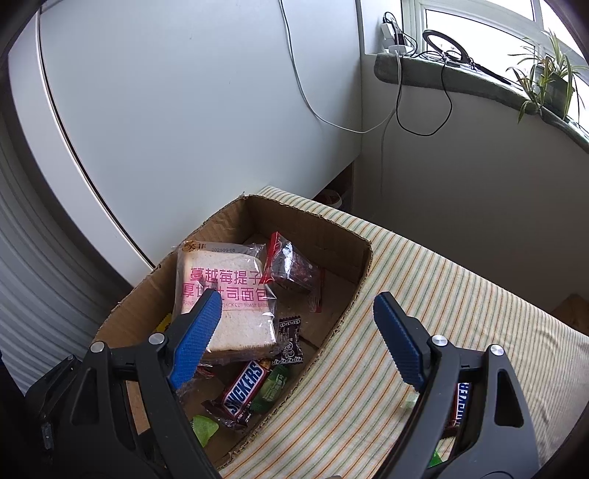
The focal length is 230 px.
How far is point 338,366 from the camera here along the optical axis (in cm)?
17.4

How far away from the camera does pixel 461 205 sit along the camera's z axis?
49.6cm

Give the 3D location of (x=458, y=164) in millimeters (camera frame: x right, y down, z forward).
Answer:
(407, -171, 443)

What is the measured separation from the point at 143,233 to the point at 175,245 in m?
0.06

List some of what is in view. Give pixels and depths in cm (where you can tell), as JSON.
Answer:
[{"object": "red-topped clear bag", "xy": [291, 265]}, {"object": "white wall panel", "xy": [184, 111], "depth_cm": 21.5}, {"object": "striped cloth", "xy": [460, 295], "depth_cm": 19.5}, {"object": "open cardboard box", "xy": [363, 269]}, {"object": "wrapped toast loaf", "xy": [228, 295], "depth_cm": 17.6}, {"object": "windowsill", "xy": [460, 81], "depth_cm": 31.6}]

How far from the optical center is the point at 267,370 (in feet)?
0.53

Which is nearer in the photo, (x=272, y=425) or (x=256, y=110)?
(x=272, y=425)

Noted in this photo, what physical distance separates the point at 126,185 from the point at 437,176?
64.7 cm

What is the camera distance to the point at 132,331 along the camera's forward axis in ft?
0.59

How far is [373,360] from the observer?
0.17 metres

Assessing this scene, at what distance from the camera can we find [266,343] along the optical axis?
156 mm

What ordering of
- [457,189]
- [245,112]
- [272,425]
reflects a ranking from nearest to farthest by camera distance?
[272,425], [245,112], [457,189]

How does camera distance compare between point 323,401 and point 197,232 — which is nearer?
point 323,401

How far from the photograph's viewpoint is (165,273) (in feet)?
0.67

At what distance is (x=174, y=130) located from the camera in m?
0.22

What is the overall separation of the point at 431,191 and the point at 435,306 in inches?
18.02

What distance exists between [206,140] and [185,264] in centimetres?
16.7

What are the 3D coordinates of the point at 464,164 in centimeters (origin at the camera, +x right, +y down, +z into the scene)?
(41.6, -17.0, 43.0)
